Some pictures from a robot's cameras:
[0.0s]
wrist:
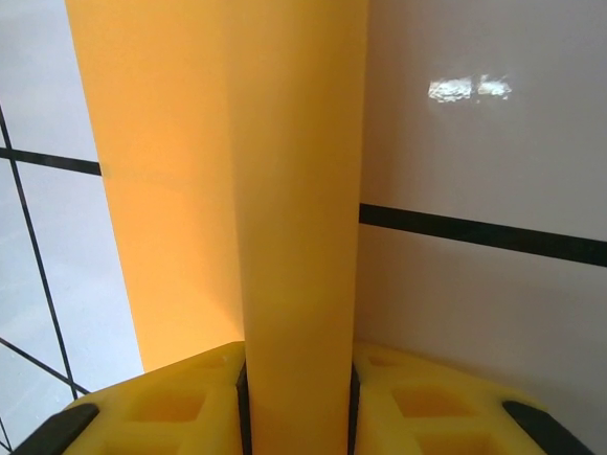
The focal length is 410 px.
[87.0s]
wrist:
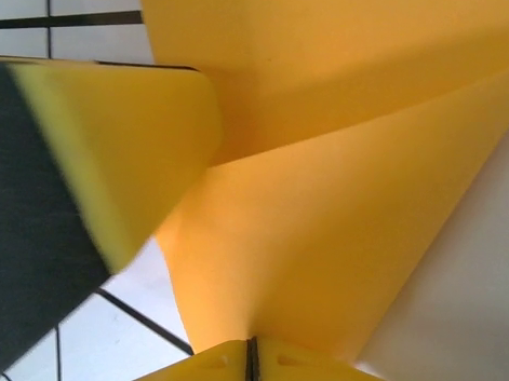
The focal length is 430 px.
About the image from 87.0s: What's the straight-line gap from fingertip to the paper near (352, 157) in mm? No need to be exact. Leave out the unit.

49

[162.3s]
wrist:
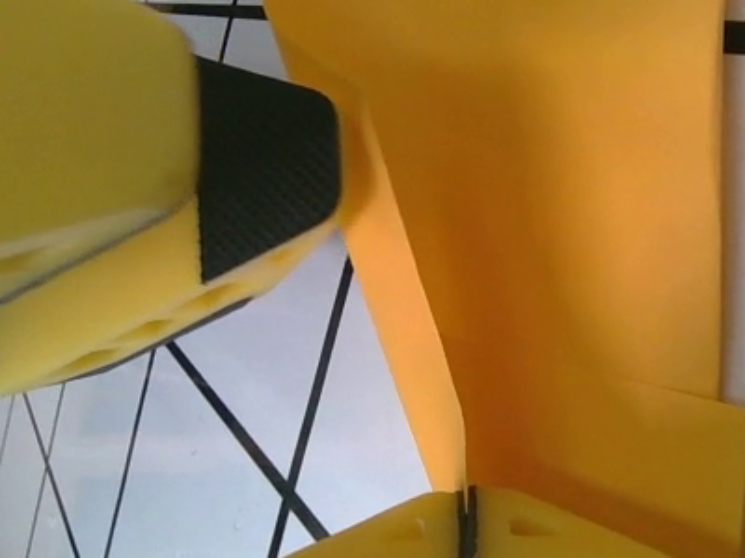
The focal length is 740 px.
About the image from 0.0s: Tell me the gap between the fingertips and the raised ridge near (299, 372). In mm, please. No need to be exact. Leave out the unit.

25

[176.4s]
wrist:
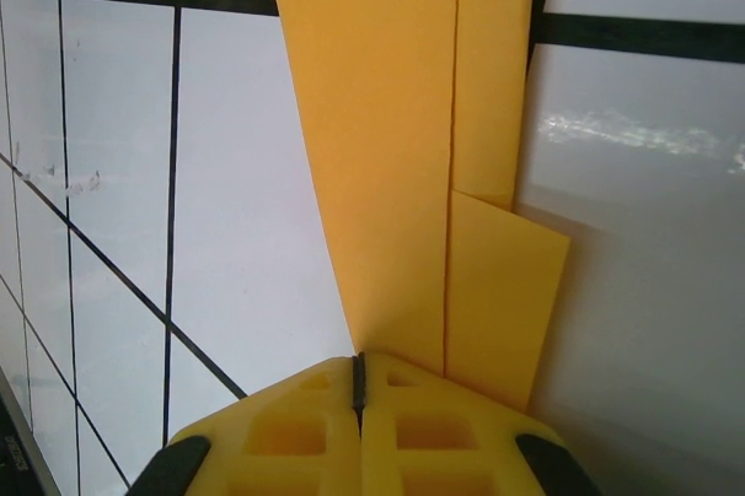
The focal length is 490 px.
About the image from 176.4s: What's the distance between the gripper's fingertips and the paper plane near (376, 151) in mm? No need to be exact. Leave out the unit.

45

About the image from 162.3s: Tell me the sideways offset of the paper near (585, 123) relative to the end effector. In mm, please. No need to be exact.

right 16

